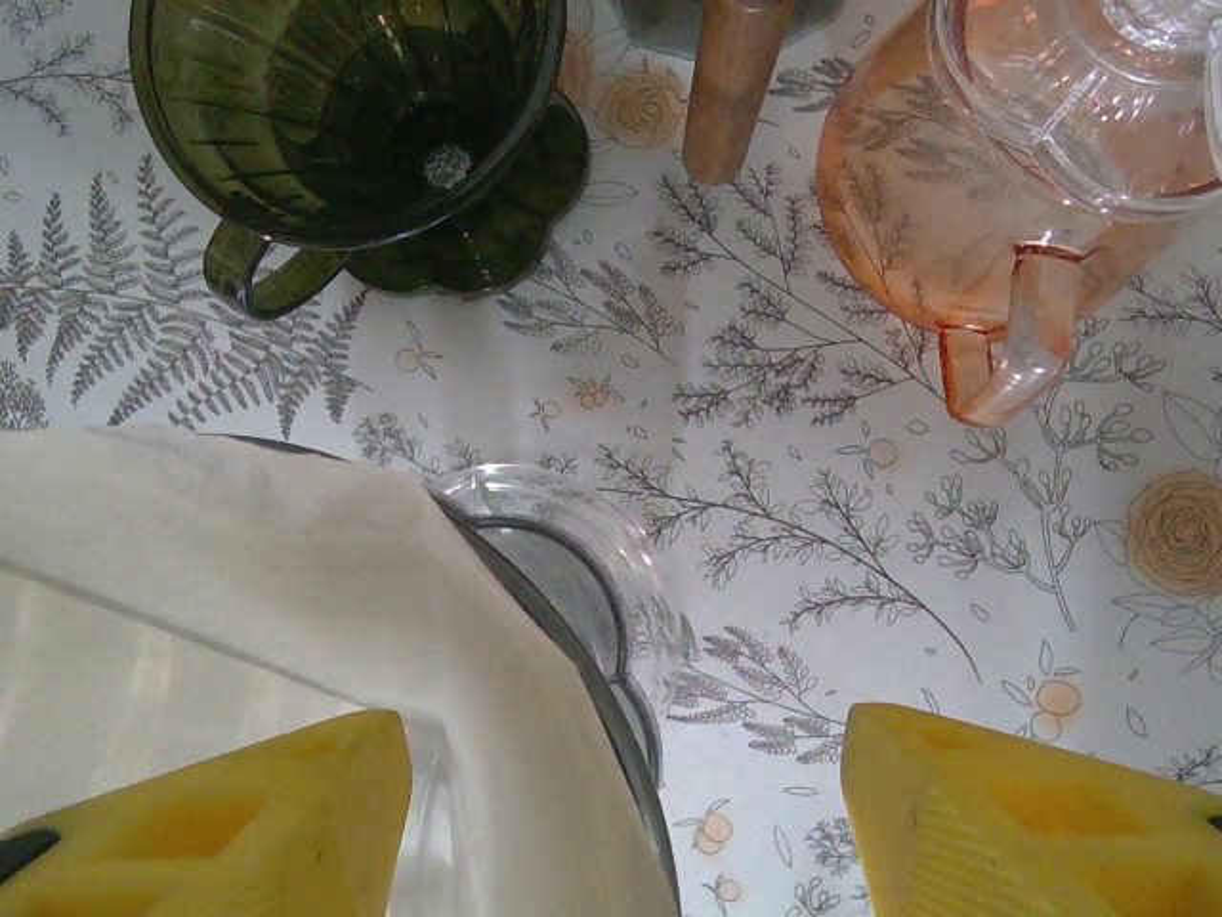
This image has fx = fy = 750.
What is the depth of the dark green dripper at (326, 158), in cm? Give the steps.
Physical size ≈ 12.4 cm
Edge pixels: (165, 158), (587, 158)
Apparent size = 587 - 165 = 422 px
Depth = focal length · physical size / apparent size = 750 · 12.4 / 422 = 22.0 cm
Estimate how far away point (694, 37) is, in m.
0.235
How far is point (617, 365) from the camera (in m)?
0.248
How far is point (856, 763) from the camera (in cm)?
9.0
